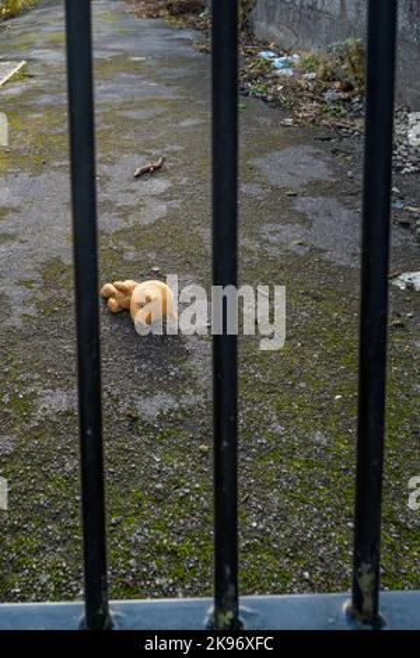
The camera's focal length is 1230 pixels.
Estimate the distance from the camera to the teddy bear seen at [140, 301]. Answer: Around 3.27 meters.
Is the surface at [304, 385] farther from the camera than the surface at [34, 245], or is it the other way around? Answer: The surface at [34, 245].
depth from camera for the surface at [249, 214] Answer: Around 4.15 meters.
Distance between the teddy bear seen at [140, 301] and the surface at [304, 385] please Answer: Around 0.53 meters.
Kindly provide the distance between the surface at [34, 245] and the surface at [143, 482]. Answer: Around 1.41 meters.
